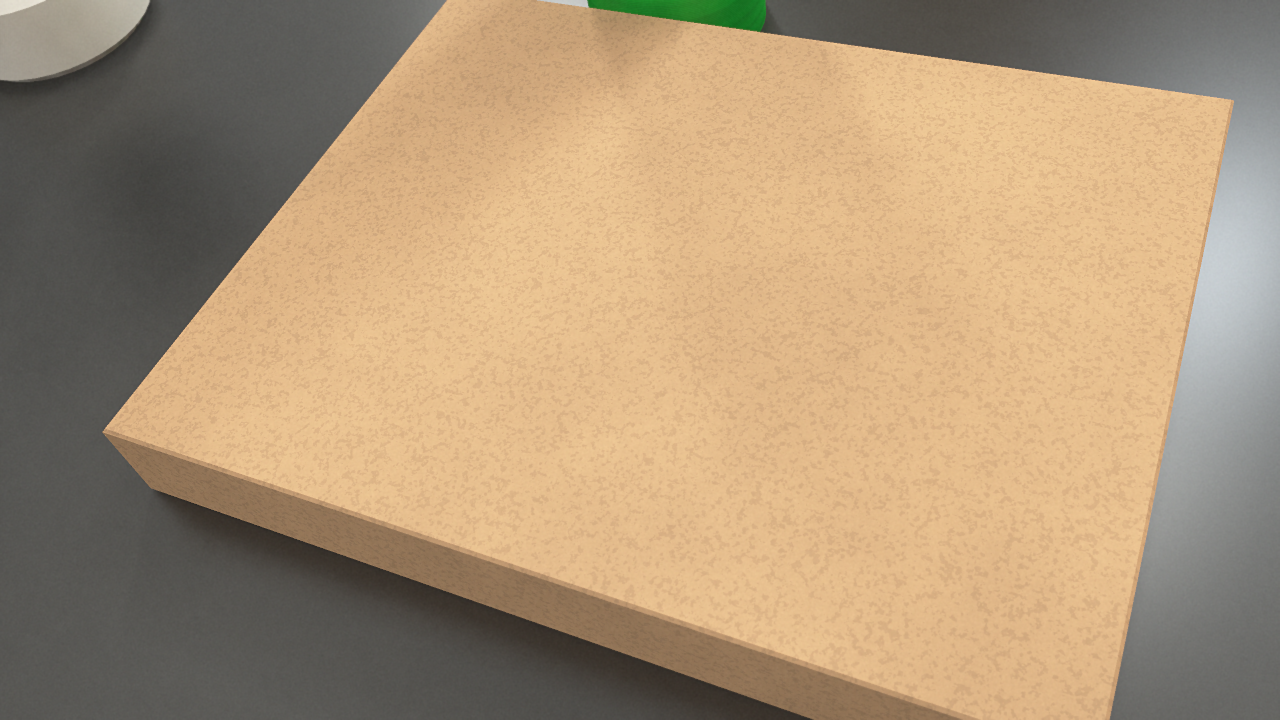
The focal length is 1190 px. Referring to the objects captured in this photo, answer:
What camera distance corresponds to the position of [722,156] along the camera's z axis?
0.325 m

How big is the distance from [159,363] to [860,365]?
178 millimetres

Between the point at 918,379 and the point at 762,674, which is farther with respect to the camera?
the point at 918,379

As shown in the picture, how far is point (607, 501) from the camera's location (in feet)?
0.859

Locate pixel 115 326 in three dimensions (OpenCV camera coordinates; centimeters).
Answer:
(-15.7, -1.0, 35.7)

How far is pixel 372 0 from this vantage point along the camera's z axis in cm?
44.5

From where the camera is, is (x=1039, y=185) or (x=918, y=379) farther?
(x=1039, y=185)

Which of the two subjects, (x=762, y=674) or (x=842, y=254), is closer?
(x=762, y=674)

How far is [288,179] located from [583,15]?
110 millimetres

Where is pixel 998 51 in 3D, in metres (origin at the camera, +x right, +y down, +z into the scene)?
(0.114, -0.098, 0.378)

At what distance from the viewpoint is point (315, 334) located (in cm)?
30.5

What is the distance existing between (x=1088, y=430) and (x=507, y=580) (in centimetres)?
13.0

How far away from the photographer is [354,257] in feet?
1.052

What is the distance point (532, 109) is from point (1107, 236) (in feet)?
0.534

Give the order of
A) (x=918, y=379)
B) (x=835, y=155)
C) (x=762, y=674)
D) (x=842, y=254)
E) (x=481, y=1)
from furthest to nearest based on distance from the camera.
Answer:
(x=481, y=1) > (x=835, y=155) > (x=842, y=254) > (x=918, y=379) > (x=762, y=674)

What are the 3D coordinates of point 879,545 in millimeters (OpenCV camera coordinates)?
(49, 38, 246)

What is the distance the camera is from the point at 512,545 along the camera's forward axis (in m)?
0.258

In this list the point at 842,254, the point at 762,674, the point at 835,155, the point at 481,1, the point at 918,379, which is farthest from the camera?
the point at 481,1

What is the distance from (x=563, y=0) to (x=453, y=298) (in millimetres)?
168

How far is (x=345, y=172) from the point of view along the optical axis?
1.125ft

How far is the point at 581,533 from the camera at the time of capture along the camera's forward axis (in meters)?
0.258

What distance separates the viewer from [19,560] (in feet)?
1.014

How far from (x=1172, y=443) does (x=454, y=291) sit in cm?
18.0
